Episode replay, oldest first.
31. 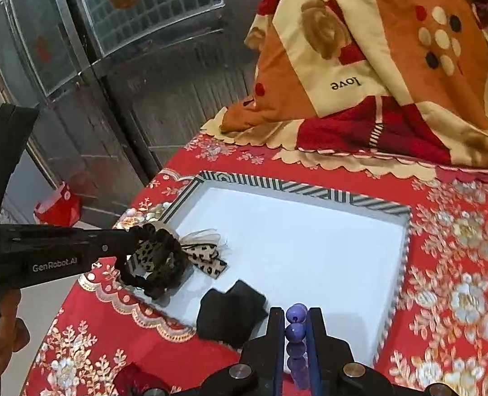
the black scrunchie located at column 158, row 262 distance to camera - 361 millimetres.
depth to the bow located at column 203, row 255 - 342 millimetres.
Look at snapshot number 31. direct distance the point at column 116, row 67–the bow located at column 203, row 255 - 1029 millimetres.
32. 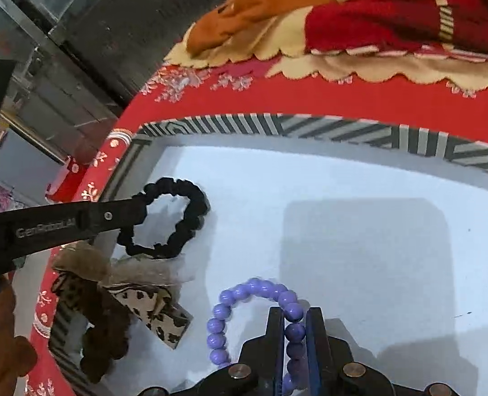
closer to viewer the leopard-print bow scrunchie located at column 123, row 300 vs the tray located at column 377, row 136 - The tray.
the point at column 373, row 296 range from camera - 121 millimetres.
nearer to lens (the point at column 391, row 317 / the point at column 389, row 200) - The point at column 391, row 317.
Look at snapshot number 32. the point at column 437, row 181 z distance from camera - 132 millimetres.
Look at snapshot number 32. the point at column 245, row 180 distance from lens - 198 millimetres.
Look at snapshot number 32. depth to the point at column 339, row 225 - 148 millimetres.
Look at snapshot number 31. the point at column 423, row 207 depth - 332 millimetres.
